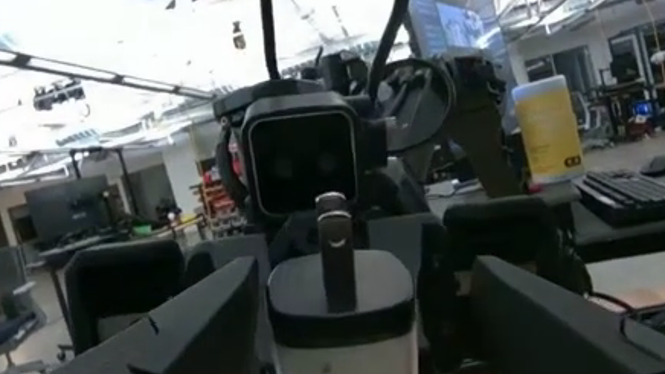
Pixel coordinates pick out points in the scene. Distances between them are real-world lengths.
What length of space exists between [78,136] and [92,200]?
1.168 m

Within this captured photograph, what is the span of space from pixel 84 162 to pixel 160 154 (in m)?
0.720

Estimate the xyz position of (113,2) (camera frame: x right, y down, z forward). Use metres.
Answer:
(-1.657, -1.397, 3.691)

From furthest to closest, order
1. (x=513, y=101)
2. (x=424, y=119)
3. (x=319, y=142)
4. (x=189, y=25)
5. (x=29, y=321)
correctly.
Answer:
(x=189, y=25) > (x=29, y=321) > (x=513, y=101) > (x=424, y=119) > (x=319, y=142)

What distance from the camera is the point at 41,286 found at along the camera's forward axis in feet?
12.148

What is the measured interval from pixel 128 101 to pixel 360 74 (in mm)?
4318

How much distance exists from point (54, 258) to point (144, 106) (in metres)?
1.812

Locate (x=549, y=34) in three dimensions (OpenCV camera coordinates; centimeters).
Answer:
(215.5, -151.3, 491.9)

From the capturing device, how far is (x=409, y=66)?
0.447 meters

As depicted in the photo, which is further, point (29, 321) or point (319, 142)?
point (29, 321)

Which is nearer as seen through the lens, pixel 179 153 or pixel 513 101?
pixel 513 101

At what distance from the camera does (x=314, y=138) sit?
7.71 inches

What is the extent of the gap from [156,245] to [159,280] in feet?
0.042

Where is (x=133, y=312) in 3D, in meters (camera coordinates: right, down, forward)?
(-0.072, 0.045, 0.176)

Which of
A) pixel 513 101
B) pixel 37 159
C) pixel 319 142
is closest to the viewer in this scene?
pixel 319 142

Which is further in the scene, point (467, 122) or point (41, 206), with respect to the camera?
point (41, 206)

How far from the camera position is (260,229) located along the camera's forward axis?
196 mm

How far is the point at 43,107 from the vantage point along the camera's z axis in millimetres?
4565

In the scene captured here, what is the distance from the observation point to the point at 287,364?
85mm

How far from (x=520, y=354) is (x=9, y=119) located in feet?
18.016

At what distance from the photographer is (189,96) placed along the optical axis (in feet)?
16.409

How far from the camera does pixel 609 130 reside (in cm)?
493.5

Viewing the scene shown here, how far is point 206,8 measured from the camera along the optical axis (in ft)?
13.908
